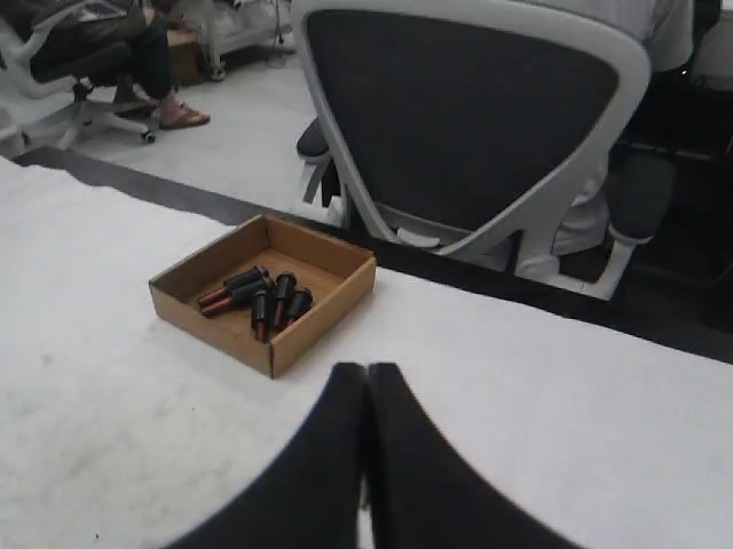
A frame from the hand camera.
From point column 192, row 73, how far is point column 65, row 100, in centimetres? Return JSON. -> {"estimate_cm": 84.2}
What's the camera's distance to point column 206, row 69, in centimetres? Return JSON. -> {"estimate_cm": 358.6}
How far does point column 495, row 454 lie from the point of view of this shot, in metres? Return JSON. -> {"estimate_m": 0.413}
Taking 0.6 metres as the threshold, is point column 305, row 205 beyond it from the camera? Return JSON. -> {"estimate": true}
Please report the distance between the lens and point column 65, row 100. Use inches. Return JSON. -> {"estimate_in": 113.1}
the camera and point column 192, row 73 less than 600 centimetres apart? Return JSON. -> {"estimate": true}
